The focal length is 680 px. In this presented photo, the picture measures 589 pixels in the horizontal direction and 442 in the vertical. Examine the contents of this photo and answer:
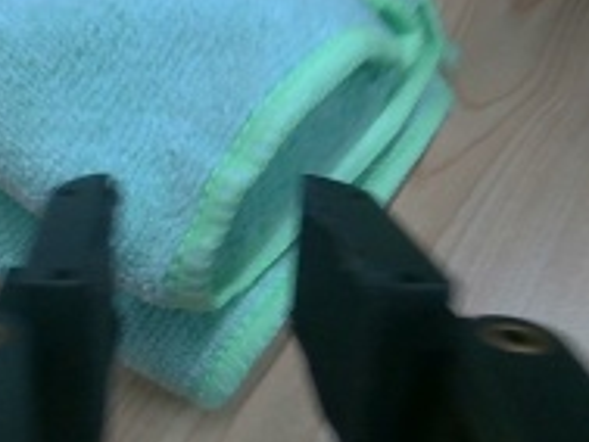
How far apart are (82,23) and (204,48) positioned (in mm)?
26

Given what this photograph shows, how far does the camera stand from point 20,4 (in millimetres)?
136

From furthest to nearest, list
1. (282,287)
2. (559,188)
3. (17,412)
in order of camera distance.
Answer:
(559,188)
(282,287)
(17,412)

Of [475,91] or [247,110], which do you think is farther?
[475,91]

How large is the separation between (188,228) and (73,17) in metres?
0.056

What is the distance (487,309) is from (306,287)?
0.298 feet

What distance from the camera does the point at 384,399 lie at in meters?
0.083

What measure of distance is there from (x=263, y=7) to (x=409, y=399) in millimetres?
102

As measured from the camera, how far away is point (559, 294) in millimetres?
190

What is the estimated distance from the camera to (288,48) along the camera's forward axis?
152 mm

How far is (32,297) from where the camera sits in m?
0.075

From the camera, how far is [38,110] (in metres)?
0.122

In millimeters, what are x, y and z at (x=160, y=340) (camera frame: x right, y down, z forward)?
(-26, 23, 129)

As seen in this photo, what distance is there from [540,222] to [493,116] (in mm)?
32

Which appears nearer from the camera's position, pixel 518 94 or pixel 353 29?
pixel 353 29

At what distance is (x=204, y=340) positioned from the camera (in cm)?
13.0

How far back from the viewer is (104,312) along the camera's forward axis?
82mm

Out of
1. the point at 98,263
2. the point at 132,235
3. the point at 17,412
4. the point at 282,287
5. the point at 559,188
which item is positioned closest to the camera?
the point at 17,412

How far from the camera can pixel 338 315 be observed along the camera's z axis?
0.089 m

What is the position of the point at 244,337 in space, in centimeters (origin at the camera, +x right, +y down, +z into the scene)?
(-1.0, 2.3, 13.2)

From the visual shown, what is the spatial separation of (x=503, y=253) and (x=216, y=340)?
0.091 m

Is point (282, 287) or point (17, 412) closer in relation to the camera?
point (17, 412)

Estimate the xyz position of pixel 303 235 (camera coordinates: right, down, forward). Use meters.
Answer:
(0.001, 0.002, 0.104)
